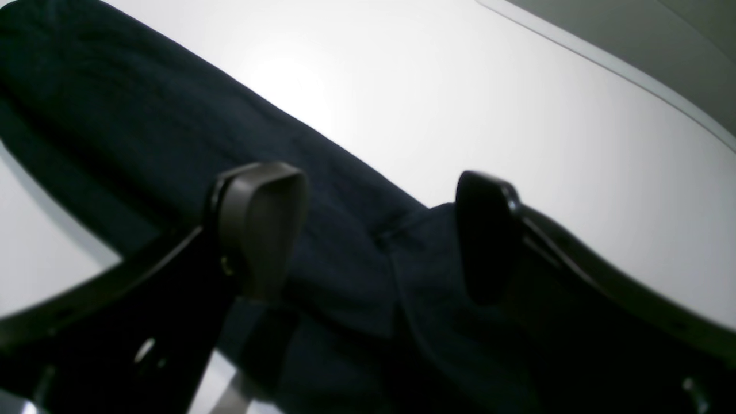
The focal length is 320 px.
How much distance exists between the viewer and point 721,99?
1.604 ft

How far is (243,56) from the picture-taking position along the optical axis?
0.324 metres

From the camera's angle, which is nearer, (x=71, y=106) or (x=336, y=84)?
(x=71, y=106)

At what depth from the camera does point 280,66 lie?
32.7 centimetres

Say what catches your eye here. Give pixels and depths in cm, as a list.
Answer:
- T-shirt (144,115): 20.4 cm

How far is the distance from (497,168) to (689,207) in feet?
0.769

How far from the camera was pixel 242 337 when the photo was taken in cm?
16.6

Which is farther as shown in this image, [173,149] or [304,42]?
[304,42]

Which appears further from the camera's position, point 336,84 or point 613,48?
point 613,48

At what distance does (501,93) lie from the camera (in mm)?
382

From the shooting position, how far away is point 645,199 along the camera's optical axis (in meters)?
0.339

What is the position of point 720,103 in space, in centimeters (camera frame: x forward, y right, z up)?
(48.5, 55.4, 16.4)

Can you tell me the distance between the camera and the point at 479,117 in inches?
13.82

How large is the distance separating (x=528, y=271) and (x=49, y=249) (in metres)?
0.236

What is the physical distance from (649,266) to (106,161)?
1.474 ft

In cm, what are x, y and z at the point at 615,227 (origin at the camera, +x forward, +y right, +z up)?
(30.9, 24.4, -2.0)

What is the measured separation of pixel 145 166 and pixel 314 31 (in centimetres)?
26.1

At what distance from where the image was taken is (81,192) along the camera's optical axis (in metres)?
0.183
